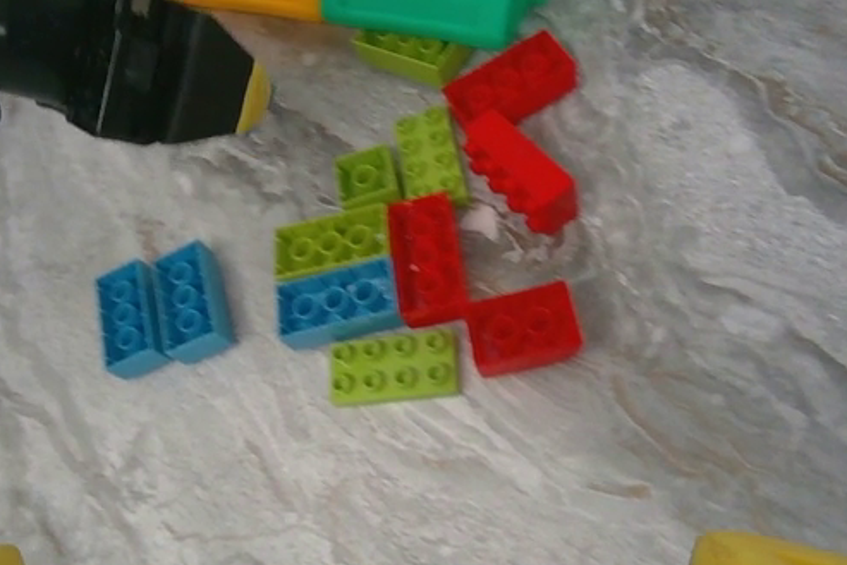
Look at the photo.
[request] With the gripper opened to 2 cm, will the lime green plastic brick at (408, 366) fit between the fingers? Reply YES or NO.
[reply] NO.
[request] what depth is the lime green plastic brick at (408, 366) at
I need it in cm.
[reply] 32.2
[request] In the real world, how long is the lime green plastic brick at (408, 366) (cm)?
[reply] 6.2
